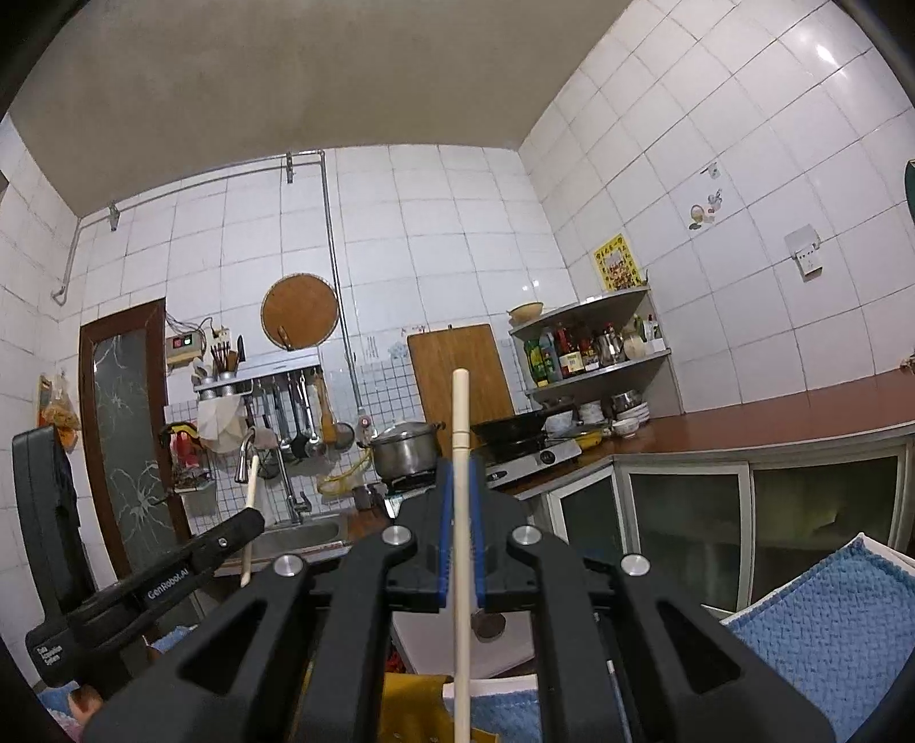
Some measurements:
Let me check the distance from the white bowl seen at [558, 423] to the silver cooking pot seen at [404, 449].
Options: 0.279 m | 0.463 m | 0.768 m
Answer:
0.768 m
